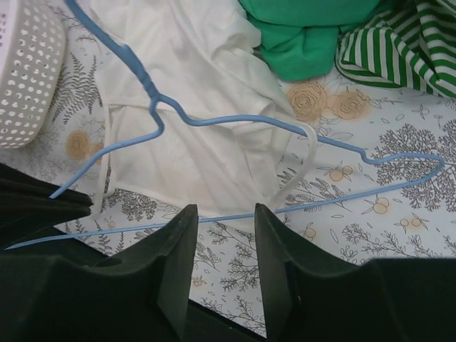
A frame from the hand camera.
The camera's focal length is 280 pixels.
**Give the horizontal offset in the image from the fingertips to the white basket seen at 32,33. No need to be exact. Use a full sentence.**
The sideways correction needed to align the end effector with the white basket seen at 32,33 is 22 cm to the left.

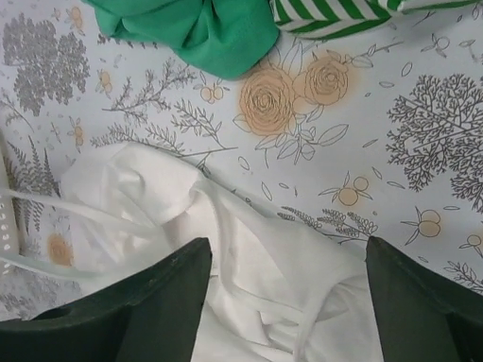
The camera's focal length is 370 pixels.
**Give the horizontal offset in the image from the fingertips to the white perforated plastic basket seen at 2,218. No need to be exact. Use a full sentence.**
The sideways correction needed to align the end effector with the white perforated plastic basket seen at 2,218 is 30 cm to the left.

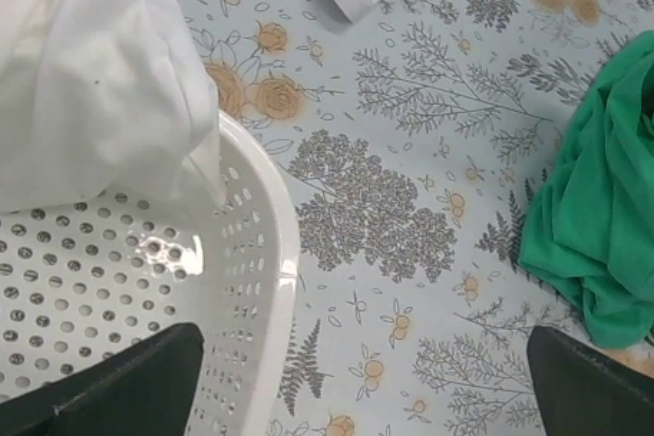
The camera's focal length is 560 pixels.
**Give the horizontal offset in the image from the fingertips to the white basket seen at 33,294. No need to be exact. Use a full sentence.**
The sideways correction needed to align the end effector with the white basket seen at 33,294 is 17 cm to the left.

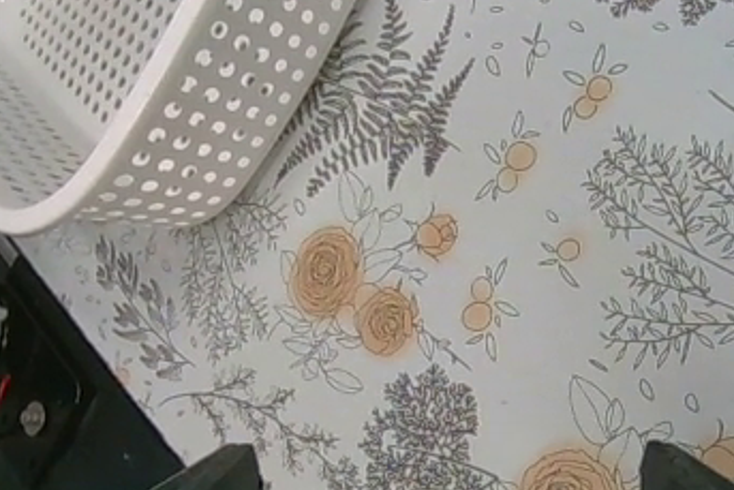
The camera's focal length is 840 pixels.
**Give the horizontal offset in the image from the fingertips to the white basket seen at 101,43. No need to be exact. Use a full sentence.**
The sideways correction needed to align the end effector with the white basket seen at 101,43 is 20 cm to the left.

